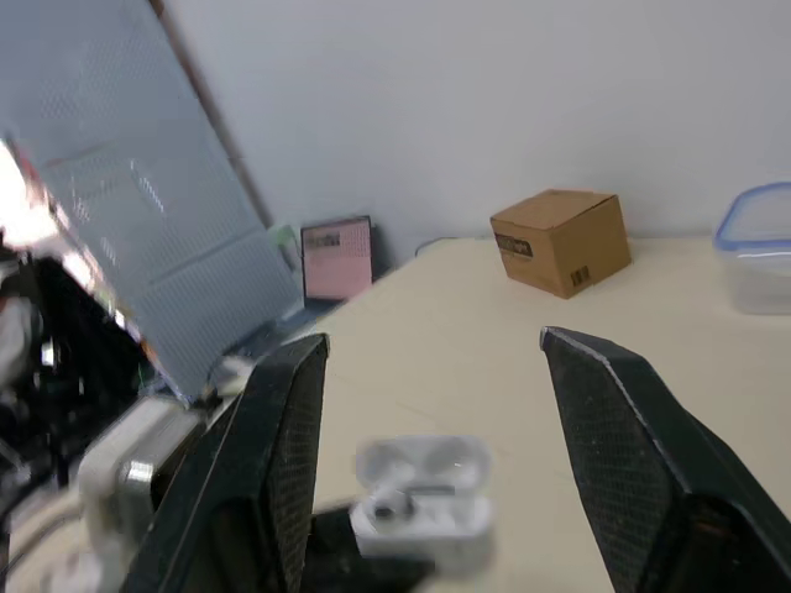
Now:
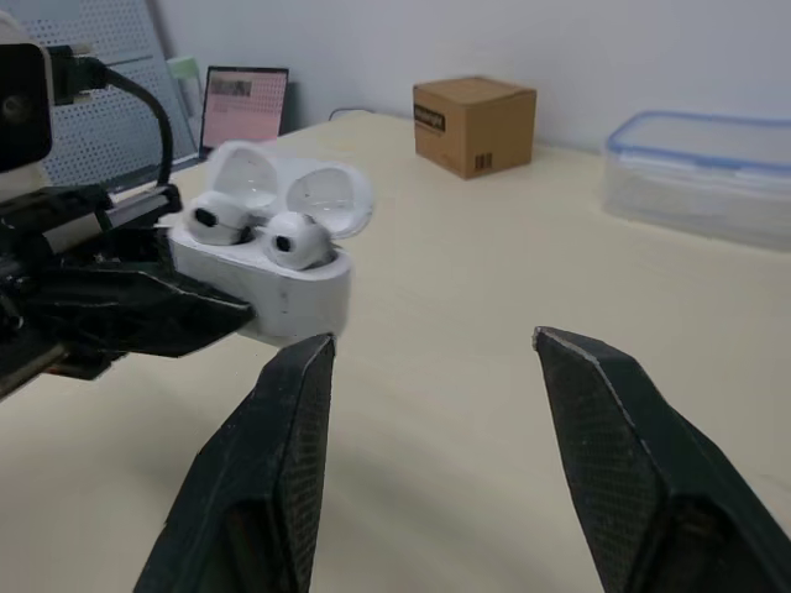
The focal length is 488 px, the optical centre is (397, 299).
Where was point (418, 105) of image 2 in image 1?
[499, 235]
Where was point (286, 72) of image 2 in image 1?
[368, 219]
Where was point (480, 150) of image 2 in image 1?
[573, 267]
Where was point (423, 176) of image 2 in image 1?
[520, 302]
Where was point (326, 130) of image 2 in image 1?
[415, 268]
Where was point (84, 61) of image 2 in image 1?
moved
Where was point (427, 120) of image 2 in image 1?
[511, 248]
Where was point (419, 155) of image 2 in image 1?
[511, 278]
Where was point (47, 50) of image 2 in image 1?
moved
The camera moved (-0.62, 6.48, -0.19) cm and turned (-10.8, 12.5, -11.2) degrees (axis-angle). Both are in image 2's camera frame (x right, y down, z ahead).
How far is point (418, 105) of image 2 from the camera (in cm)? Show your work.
Match in image 1: (499, 235)
Lens distortion: small
Without the rotation = (499, 235) rotated by (10.8, -12.5, 11.2) degrees = (413, 152)
Shift in y = 152 - 105 = 47 px
Pixels from centre = 152 - 299 = -147 px
Depth = (focal length · move down - pixels from centre · move ahead) / shift = (488 · 6.48 - (-147) · (-0.19)) / 47 = (3162.24 - 27.93) / 47 = 3134.31 / 47 = 66.7 cm
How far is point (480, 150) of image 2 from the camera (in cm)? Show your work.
Match in image 1: (573, 267)
Lens distortion: small
Without the rotation = (573, 267) rotated by (10.8, -12.5, 11.2) degrees = (474, 201)
Shift in y = 201 - 150 = 51 px
Pixels from centre = 201 - 299 = -98 px
Depth = (focal length · move down - pixels from centre · move ahead) / shift = (488 · 6.48 - (-98) · (-0.19)) / 51 = (3162.24 - 18.62) / 51 = 3143.62 / 51 = 61.6 cm
